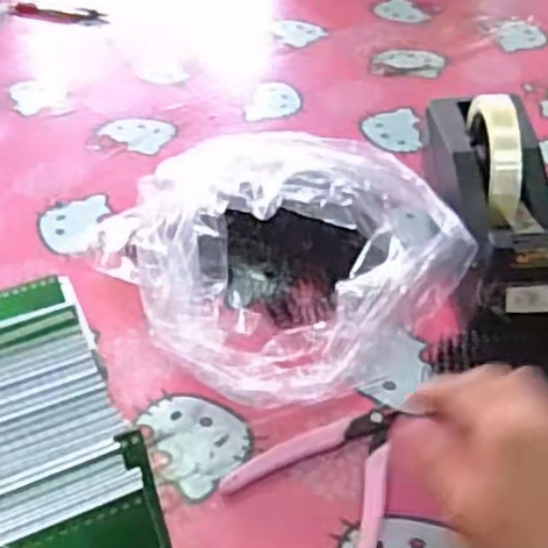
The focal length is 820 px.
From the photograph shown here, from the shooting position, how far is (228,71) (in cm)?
89.7

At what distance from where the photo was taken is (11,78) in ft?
2.981

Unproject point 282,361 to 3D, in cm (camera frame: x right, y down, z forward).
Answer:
(0.5, 5.7, 54.1)

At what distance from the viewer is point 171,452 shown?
1.697 ft

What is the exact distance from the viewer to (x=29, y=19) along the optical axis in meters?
1.036

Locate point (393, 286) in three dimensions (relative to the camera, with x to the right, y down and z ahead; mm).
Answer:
(74, 7, 506)

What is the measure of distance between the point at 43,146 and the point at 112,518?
0.489m

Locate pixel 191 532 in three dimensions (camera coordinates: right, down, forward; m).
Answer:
(-0.048, 0.149, 0.480)

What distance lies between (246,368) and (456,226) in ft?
0.542

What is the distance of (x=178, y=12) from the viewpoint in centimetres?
103.1

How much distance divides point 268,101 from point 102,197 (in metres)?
0.220

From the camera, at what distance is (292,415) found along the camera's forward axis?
0.532 meters

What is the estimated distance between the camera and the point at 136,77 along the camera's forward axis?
2.939 feet

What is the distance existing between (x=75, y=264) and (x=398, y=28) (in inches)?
20.51

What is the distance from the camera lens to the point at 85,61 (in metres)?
0.935

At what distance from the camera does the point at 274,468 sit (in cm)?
50.2
